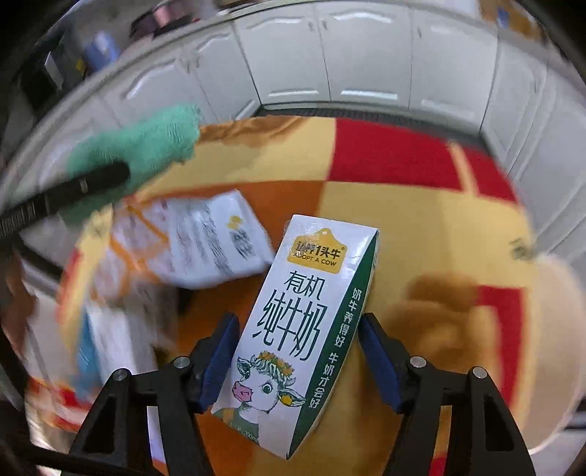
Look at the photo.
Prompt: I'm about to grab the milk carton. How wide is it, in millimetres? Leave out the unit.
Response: 47

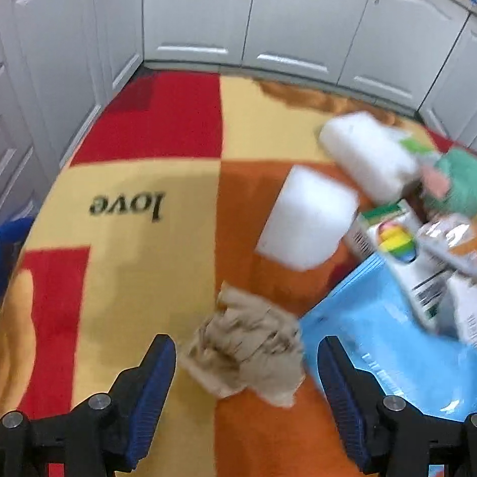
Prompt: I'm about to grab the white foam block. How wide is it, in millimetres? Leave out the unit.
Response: 40

